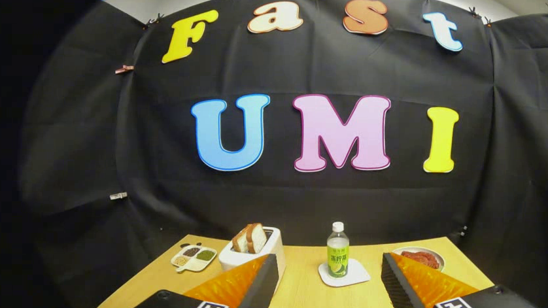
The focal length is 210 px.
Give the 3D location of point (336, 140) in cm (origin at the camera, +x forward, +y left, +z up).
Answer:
(74.2, -22.0, 5.6)

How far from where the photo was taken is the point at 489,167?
596 millimetres

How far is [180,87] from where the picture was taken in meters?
0.851

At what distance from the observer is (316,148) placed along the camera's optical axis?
760 mm

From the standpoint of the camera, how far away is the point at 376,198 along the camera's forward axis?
0.733 meters

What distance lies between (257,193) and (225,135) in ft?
0.949

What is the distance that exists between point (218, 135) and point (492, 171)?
1.209 metres

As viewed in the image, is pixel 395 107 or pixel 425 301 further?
pixel 395 107

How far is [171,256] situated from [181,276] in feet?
0.574

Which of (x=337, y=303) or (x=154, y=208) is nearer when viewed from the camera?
(x=337, y=303)

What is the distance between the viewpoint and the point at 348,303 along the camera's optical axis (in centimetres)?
39.0

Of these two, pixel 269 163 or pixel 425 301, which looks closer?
pixel 425 301

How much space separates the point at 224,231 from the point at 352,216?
1.834 feet

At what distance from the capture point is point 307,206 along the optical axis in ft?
2.597

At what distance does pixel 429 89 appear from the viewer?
25.44 inches

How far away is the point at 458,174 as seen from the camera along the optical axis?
64.8 cm

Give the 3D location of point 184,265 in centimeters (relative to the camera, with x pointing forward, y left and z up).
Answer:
(62.1, 35.3, -42.5)
